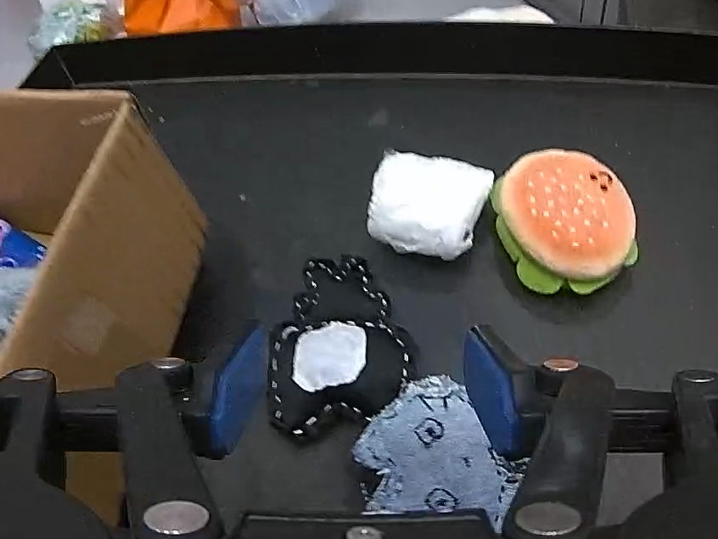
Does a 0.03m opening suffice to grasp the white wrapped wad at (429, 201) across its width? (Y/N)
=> N
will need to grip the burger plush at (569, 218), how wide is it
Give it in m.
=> 0.052m
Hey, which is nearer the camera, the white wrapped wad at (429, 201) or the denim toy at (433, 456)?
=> the denim toy
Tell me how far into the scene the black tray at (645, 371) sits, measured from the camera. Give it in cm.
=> 21.3cm
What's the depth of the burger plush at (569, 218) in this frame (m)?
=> 0.225m
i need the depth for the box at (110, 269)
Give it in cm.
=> 19.1cm
